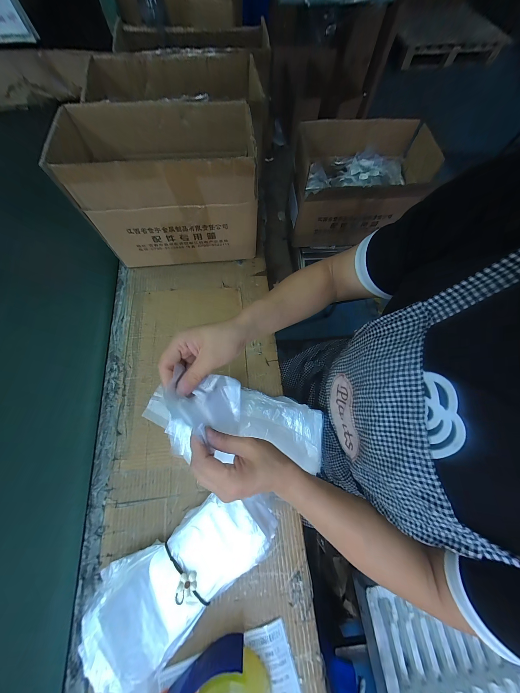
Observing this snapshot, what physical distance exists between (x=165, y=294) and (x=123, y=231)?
141 millimetres

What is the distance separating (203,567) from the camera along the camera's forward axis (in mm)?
335

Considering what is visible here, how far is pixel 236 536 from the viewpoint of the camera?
1.138 feet

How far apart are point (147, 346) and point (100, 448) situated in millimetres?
204

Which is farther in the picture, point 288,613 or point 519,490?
point 288,613

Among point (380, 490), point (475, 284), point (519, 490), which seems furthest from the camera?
point (380, 490)

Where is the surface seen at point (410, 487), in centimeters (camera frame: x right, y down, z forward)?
(14.2, 13.3, 21.4)

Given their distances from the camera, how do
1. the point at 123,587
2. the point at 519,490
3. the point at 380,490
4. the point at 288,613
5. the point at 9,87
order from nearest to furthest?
the point at 519,490, the point at 380,490, the point at 123,587, the point at 288,613, the point at 9,87

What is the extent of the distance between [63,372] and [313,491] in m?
0.675

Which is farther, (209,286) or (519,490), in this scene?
(209,286)

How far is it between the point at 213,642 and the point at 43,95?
4.731 feet

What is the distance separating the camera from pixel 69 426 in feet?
1.889

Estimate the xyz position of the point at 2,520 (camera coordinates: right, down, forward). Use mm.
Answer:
(-491, 332, 433)

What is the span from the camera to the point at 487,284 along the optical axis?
0.583ft

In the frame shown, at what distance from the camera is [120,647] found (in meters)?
0.281

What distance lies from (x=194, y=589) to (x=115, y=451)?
247 mm

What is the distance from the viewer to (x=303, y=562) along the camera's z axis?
1.206 feet

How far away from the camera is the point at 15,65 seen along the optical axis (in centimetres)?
65.9

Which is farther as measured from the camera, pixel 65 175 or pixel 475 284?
pixel 65 175

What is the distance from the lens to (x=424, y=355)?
20.8 cm

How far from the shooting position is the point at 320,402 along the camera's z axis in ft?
1.464

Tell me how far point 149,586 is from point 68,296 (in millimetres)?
632

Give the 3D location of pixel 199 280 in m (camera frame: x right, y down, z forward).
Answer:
(-0.144, -0.158, 0.540)
